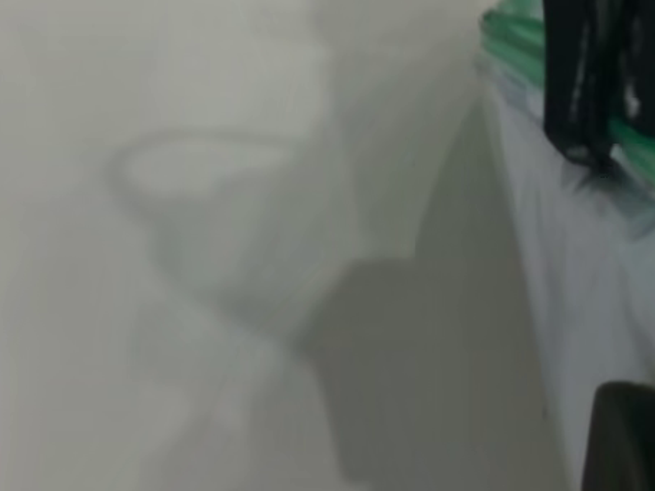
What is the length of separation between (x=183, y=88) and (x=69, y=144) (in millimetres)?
45

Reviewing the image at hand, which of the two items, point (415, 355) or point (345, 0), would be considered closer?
point (415, 355)

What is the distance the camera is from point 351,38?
1.110ft

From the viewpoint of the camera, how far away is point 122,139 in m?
0.292

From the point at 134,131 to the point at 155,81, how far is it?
0.085 feet

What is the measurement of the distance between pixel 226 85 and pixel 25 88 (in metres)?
0.068

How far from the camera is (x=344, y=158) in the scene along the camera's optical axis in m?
0.299

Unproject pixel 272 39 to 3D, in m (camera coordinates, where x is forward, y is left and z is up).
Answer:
(0.332, 0.021, 0.078)

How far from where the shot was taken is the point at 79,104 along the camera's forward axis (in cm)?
30.1

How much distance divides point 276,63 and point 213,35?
0.090ft

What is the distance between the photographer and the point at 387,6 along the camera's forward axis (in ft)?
1.162

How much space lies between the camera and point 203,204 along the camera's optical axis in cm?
27.8

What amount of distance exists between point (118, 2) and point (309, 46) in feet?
0.243

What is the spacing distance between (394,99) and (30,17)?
0.136 meters

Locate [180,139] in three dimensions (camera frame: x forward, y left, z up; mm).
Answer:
(293, 49, 35)

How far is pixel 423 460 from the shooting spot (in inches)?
9.21

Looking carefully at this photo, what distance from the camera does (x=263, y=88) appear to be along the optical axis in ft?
1.030

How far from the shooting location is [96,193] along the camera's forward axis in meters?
0.277

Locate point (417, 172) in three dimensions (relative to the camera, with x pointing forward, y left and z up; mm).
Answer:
(299, -31, 25)
